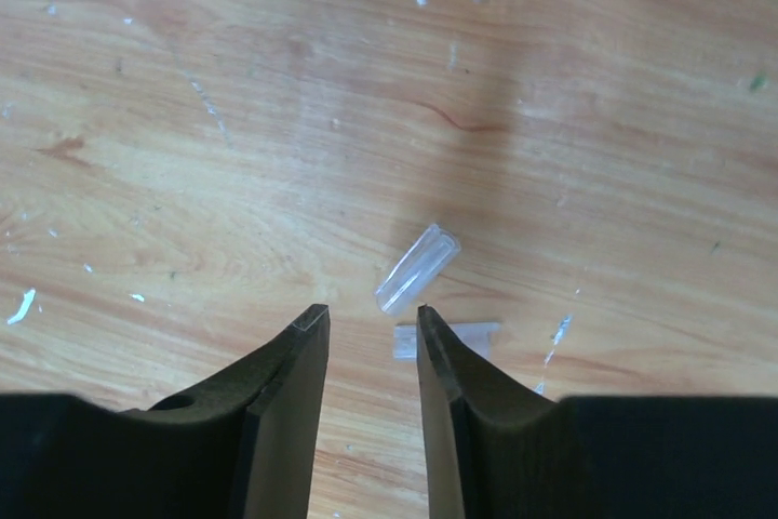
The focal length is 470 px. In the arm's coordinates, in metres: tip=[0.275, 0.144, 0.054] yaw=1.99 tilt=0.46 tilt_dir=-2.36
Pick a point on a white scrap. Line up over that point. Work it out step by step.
White scrap: pixel (18, 316)
Going straight down, the gripper lands at: (395, 261)
Error right in the picture: about -0.198 m
Error up in the picture: about -0.048 m
Picture right, in the arm's axes = (cos(yaw), sin(yaw)) = (cos(1.99), sin(1.99)) = (-0.407, 0.913)
Picture up, in the arm's axes = (-sin(yaw), cos(yaw)) = (-0.913, -0.407)
Move = error right * picture right + error up * picture up = -0.198 * (-0.407, 0.913) + (-0.048) * (-0.913, -0.407) = (0.124, -0.161) m
Target = tip + move = (0.275, 0.144) + (0.124, -0.161) = (0.399, -0.017) m
Length of the move = sqrt(0.124^2 + (-0.161)^2) = 0.203 m
Lined up before moving (within 0.02 m)? 0.203 >= 0.02, so no
